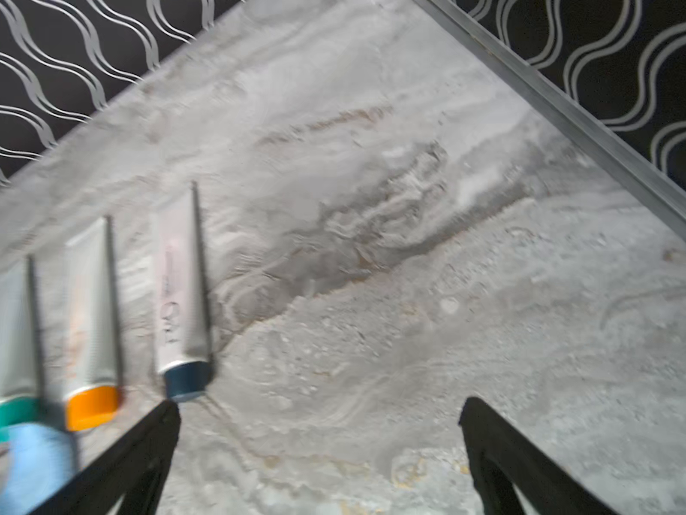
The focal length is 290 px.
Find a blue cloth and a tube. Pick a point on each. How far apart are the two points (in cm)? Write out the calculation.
Blue cloth: pixel (41, 473), depth ≈ 23.0 cm
Tube: pixel (92, 394), depth ≈ 21.4 cm
Offset in the image plane ≈ 8.6 cm
Depth offset = 23.0 − 21.4 = 1.6 cm
Straight-line distance = √(offset in the image plane² + depth offset²) = √(8.6² + 1.6²) = 8.7 cm
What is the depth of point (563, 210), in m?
0.185
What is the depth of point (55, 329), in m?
0.269
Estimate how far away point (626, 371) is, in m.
0.155
